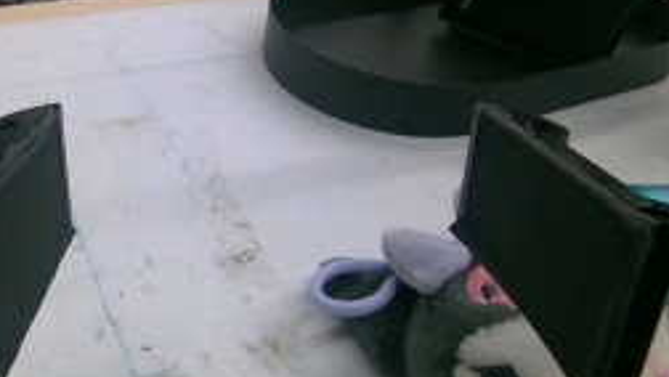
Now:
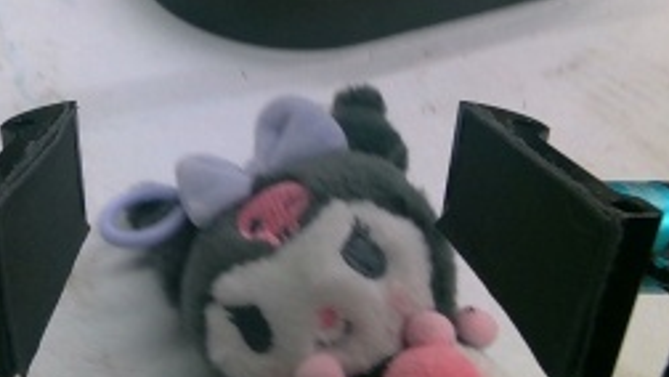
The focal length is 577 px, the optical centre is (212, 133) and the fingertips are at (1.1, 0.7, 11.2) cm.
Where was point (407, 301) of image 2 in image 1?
[658, 361]
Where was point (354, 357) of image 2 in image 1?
out of view
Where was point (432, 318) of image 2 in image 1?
out of view
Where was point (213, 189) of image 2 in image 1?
[438, 260]
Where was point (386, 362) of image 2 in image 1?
out of view
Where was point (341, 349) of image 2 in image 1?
out of view
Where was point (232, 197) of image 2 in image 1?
[459, 266]
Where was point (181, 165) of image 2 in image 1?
[388, 239]
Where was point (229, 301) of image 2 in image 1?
[479, 362]
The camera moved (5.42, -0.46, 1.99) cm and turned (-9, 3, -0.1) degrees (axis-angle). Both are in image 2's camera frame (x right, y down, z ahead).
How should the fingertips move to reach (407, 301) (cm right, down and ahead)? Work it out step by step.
Same point in image 1: (658, 361)
Lens distortion: small
With the camera's turn undone = (658, 361) rotated by (9, -3, 0.1) degrees = (592, 256)
Disparity in x = 592 - 407 = 185 px
Pixels from centre = 592 - 212 = 380 px
Depth = (focal length · move right - pixels from centre · move ahead) / disparity = (577 · 5.42 - 380 · 1.99) / 185 = (3127.34 - 756.2) / 185 = 2371.14 / 185 = 12.8 cm
Right of the camera = (x - centre x) · depth / focal length = (407 - 212) · 12.8 / 577 = 4.3 cm
Down from the camera = (y - centre y) · depth / focal length = (301 - 133) · 12.8 / 577 = 3.7 cm
Offset = (right, down, depth) - fingertips = (4.3, 3.7, 12.8) - (1.1, 0.7, 11.2) = (3.2, 3.0, 1.6) cm
Is that point where the fingertips would close? no
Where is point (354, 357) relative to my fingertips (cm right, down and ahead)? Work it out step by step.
Same point in image 1: out of view, so can't triangulate
Estimated depth ≈ 12.2 cm
Right of the camera = (x - centre x) · depth / focal length = (354 - 212) · 12.2 / 577 = 3.0 cm
Down from the camera = (y - centre y) · depth / focal length = (357 - 133) · 12.2 / 577 = 4.7 cm
Offset = (right, down, depth) - fingertips = (3.0, 4.7, 12.2) - (1.1, 0.7, 11.2) = (1.9, 4.0, 1.0) cm
Is that point where the fingertips would close? no
